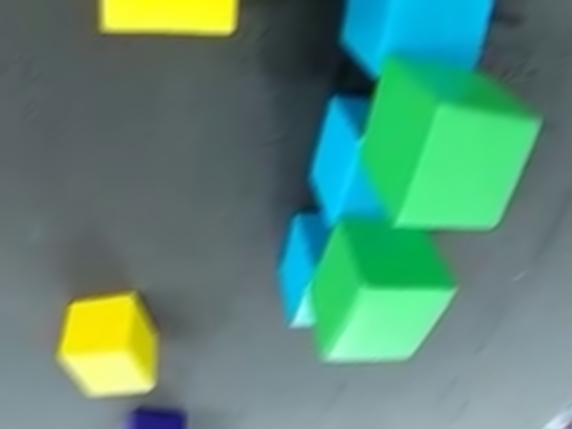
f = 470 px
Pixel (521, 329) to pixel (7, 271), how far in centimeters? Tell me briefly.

Straight-line distance, pixel (521, 329) to pixel (7, 271): 28.5 centimeters.

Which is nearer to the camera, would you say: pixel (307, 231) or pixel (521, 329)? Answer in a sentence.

Of the two, pixel (307, 231) and pixel (521, 329), the one nearest the camera is pixel (307, 231).

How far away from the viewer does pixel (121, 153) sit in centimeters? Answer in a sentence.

In this image, the depth of pixel (121, 153) is roughly 14.7 centimeters.

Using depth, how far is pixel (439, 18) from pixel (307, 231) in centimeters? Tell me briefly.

Pixel (439, 18) and pixel (307, 231) sit about 8.5 centimeters from each other.

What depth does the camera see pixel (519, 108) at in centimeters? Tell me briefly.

The photo places pixel (519, 108) at a depth of 9.7 centimeters.

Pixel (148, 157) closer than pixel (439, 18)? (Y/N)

N

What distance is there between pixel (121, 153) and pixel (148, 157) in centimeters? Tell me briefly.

Going straight from pixel (121, 153) to pixel (148, 157) covers 0.9 centimeters.

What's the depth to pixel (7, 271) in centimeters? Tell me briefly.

The scene depth at pixel (7, 271) is 17.1 centimeters.

